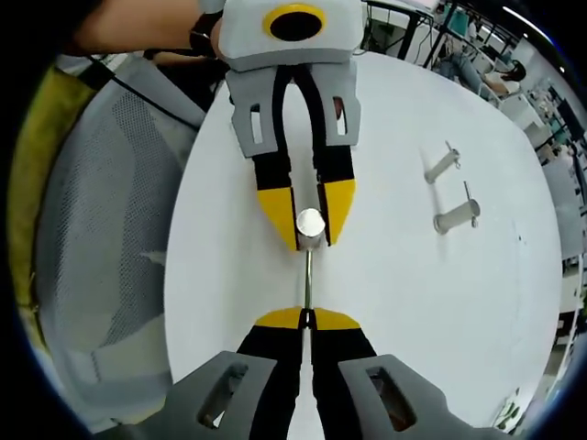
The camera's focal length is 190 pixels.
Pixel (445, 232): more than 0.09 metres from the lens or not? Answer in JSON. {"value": true}
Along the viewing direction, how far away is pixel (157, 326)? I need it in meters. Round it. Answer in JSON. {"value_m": 0.20}
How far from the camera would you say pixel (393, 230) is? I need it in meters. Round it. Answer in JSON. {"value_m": 0.20}
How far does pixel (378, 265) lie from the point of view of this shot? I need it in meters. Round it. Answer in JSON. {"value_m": 0.19}
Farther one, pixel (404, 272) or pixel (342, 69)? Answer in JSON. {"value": "pixel (404, 272)"}
